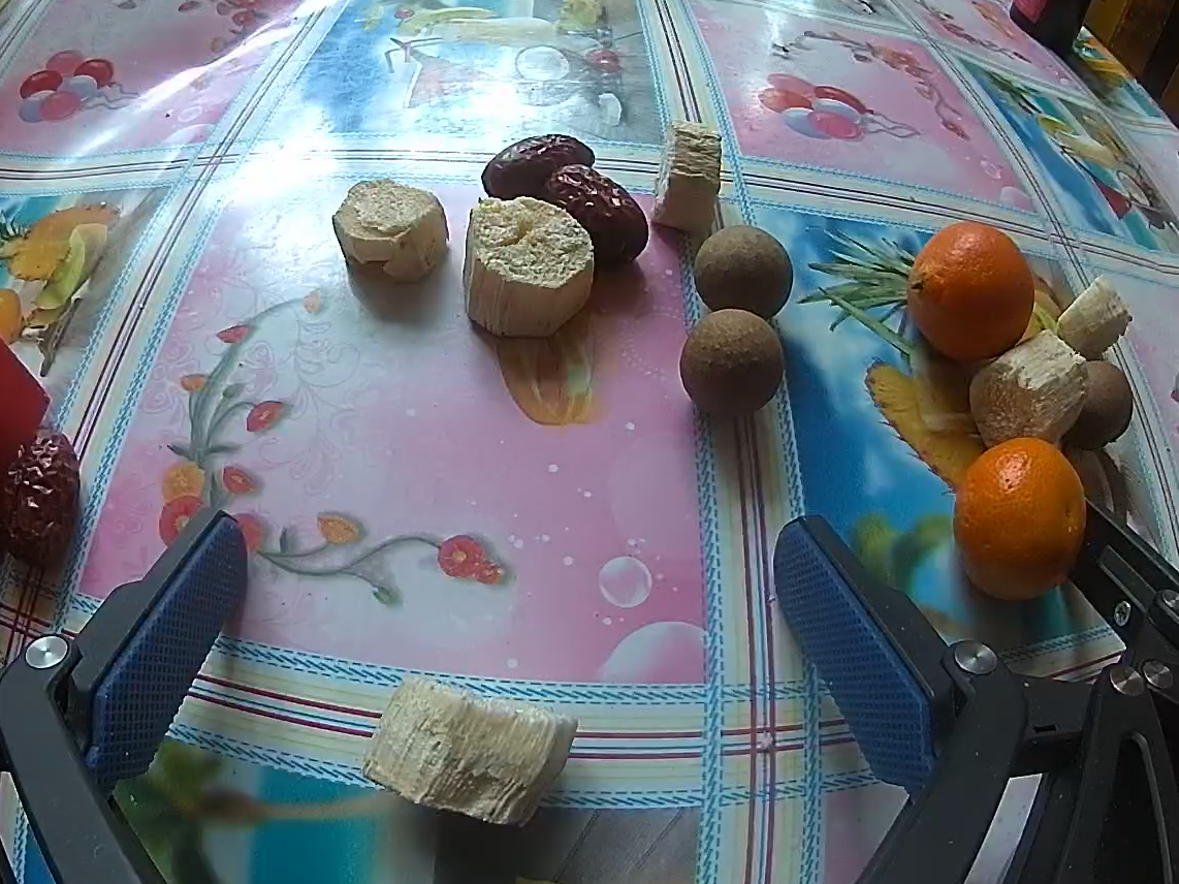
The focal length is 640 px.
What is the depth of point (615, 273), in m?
0.152
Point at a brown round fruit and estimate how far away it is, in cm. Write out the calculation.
Location: (733, 368)
Endpoints: (720, 310), (742, 414)
Size in the image = √((742 − 720)² + (414 − 310)²) = 106 px
Actual size ≈ 2.1 cm
Depth = focal length × actual size ÷ size in the image = 640 × 2.1 ÷ 106 = 12.7 cm
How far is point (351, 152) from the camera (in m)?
0.179
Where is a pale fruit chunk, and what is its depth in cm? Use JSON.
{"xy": [452, 750], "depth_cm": 7.1}
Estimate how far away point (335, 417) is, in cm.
12.9
